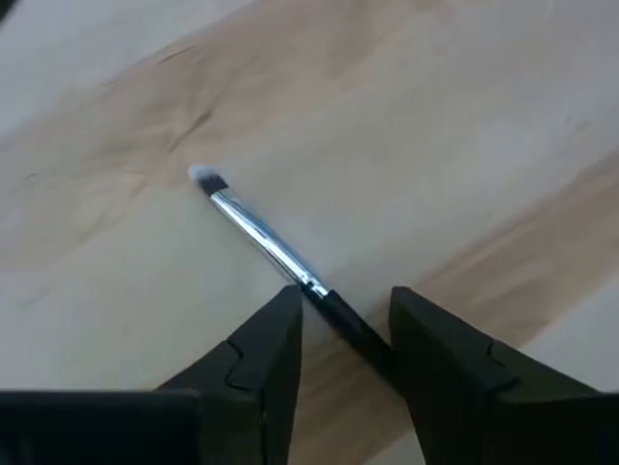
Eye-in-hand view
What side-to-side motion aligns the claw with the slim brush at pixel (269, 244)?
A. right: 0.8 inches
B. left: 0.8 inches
B

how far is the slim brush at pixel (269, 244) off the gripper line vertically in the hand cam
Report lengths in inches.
Up: 0.7 inches

